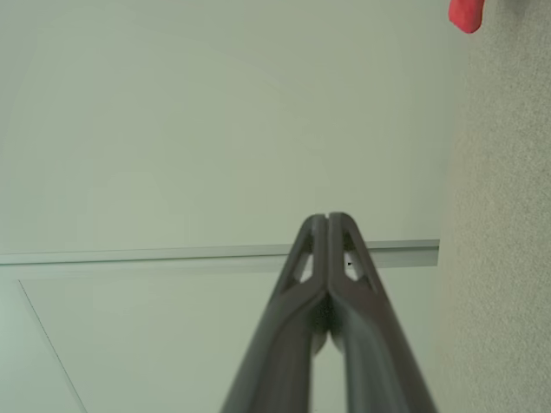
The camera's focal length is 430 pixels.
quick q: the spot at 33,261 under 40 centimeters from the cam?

no

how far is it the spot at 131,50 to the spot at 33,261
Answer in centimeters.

37.4 centimeters

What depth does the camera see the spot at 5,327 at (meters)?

0.710 meters

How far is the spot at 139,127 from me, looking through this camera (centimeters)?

51.9 centimeters

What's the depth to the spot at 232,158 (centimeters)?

55.0 centimeters

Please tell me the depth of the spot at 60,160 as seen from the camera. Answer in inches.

21.0 inches

